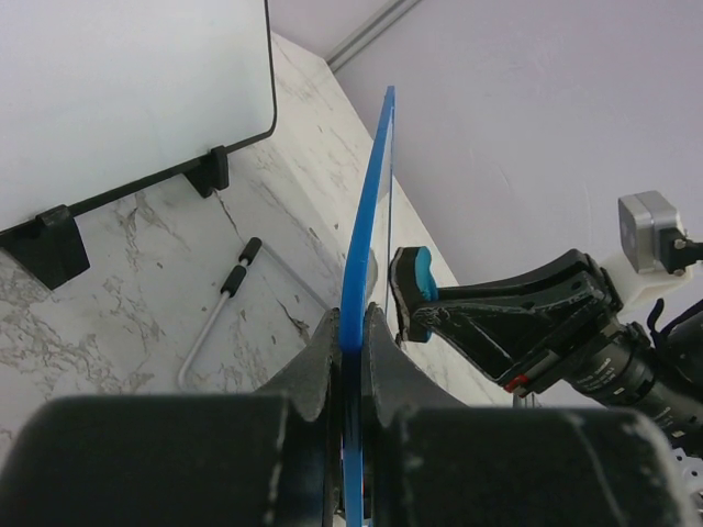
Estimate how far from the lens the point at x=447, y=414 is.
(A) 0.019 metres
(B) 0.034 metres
(B) 0.034 metres

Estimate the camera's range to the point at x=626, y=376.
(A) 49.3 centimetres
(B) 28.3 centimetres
(B) 28.3 centimetres

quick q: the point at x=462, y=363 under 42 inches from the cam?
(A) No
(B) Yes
(B) Yes

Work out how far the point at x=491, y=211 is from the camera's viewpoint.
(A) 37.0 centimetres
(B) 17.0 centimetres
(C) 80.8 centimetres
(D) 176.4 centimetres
(C) 80.8 centimetres

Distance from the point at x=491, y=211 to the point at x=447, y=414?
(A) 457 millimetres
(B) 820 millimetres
(B) 820 millimetres

